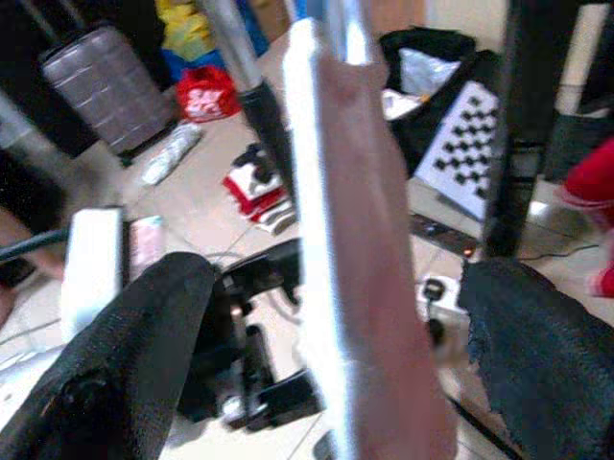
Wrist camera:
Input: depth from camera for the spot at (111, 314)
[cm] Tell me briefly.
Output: The estimated depth of the spot at (111, 314) from the camera is 6.9 cm.
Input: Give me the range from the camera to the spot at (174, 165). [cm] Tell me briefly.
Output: Measured from the camera, the spot at (174, 165) is 162.5 cm away.
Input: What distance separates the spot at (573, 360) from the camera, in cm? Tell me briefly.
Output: Relative to the camera, the spot at (573, 360) sits at a depth of 6.2 cm.
